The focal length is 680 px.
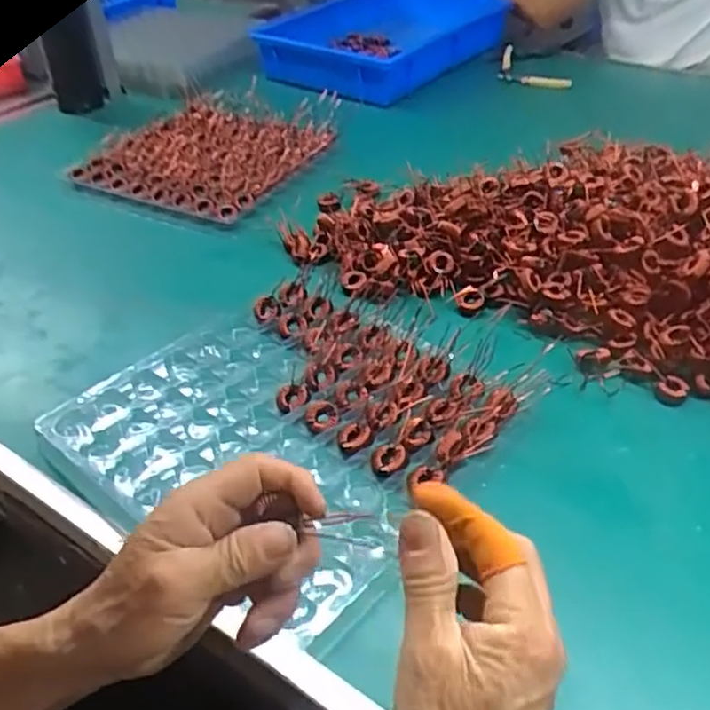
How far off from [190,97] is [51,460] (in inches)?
23.67

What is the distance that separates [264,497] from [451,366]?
281mm

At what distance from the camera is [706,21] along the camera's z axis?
1232 millimetres

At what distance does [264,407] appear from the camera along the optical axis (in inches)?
21.59

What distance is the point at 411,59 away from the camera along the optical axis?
43.76 inches

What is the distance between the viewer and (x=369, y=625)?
419 millimetres

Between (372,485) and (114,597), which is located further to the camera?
(372,485)

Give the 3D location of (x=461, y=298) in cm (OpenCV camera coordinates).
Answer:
(10.1, -5.4, 65.3)

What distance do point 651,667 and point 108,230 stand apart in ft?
2.196

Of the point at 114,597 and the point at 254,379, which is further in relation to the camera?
the point at 254,379

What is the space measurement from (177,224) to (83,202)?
13.5cm

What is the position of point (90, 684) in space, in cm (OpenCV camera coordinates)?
(-12.5, 15.6, 32.4)

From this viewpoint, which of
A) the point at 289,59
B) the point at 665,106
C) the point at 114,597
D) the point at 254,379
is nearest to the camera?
the point at 114,597

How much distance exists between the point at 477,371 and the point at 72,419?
0.324 meters

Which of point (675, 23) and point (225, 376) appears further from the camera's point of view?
point (675, 23)

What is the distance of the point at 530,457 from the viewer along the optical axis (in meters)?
0.509

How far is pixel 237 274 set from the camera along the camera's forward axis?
684 millimetres

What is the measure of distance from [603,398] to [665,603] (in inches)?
7.25

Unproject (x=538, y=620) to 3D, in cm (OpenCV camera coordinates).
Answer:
(7.2, 10.5, 27.0)

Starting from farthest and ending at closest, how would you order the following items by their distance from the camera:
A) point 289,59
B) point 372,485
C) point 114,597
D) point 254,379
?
point 289,59
point 254,379
point 372,485
point 114,597

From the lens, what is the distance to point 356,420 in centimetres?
52.6

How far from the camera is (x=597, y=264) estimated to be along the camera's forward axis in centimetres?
64.1

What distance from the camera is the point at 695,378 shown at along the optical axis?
1.898 ft
